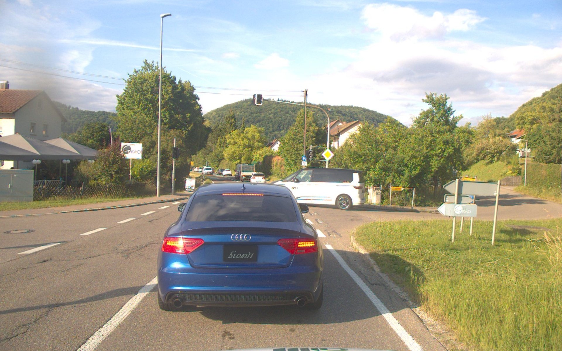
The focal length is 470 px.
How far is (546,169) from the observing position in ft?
133

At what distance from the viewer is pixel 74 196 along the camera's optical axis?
82.0ft

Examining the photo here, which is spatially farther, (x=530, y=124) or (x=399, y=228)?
(x=530, y=124)

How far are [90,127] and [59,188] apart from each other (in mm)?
23284

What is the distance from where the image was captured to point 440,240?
35.8 ft

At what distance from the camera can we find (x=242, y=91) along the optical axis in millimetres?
49040

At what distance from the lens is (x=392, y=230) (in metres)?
12.5

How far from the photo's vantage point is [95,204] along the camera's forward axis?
22184mm

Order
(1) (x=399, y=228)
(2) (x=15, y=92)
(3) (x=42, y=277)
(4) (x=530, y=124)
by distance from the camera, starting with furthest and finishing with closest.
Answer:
1. (4) (x=530, y=124)
2. (2) (x=15, y=92)
3. (1) (x=399, y=228)
4. (3) (x=42, y=277)

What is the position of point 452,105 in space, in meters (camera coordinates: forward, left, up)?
(28.55, -10.12, 3.85)

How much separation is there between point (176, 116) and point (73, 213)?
165 ft

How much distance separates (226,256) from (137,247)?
6.07 m

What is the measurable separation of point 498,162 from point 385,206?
46887 millimetres

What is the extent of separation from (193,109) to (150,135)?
17286 mm

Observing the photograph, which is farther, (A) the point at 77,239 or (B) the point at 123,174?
(B) the point at 123,174

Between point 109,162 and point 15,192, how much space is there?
20.8 feet

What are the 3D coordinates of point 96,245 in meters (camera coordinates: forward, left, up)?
(10.43, 4.17, -1.53)

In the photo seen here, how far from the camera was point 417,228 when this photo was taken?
44.1ft

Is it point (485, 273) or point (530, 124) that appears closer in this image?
point (485, 273)

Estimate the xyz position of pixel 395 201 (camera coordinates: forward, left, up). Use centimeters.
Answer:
(2760, -645, -162)

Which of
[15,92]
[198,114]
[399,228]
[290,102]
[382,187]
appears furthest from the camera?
[198,114]

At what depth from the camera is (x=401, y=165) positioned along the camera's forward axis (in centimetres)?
2749

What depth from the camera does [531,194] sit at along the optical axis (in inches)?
1631
